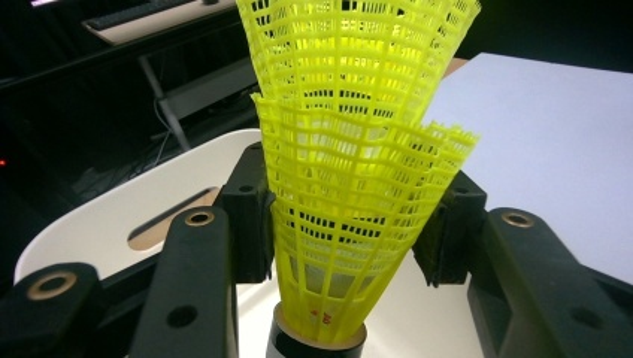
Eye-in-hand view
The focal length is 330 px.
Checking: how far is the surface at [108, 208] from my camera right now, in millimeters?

231 mm

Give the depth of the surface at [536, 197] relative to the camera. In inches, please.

13.9 in

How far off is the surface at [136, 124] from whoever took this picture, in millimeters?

1547 mm

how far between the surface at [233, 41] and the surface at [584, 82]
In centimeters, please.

157.4 cm

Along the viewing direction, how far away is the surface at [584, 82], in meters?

0.513 m

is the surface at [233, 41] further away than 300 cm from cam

No

